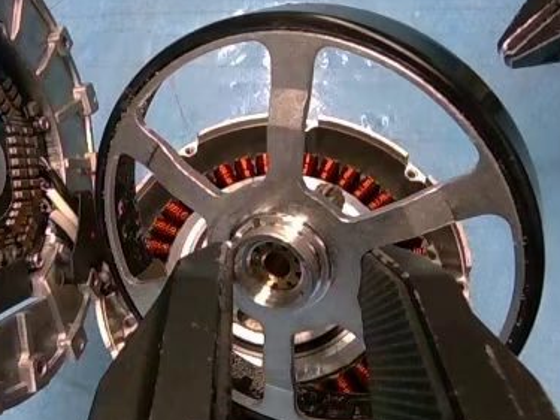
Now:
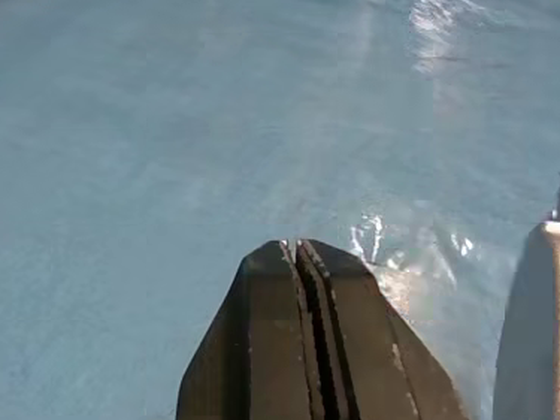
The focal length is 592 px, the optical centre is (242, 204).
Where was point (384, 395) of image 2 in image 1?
on the gripper
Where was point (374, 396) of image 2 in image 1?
on the gripper
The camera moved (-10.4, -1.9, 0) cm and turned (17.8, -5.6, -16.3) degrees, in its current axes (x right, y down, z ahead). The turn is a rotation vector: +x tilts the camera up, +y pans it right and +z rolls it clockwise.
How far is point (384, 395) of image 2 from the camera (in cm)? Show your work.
In image 1: it moves with the camera, so can't triangulate
Estimated depth ≈ 6.5 cm
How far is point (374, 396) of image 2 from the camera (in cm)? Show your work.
In image 1: it moves with the camera, so can't triangulate
Estimated depth ≈ 6.4 cm
